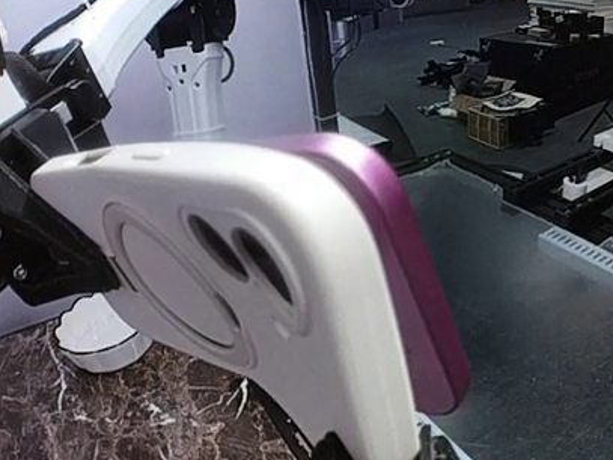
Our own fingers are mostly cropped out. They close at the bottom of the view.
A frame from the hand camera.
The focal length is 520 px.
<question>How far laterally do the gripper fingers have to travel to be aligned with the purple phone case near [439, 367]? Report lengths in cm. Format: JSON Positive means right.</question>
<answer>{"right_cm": 1.0}</answer>
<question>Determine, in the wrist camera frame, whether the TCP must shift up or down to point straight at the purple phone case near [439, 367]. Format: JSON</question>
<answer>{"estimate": "up"}</answer>
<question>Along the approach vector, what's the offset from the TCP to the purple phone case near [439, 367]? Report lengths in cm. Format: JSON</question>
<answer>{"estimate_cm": 1.0}</answer>
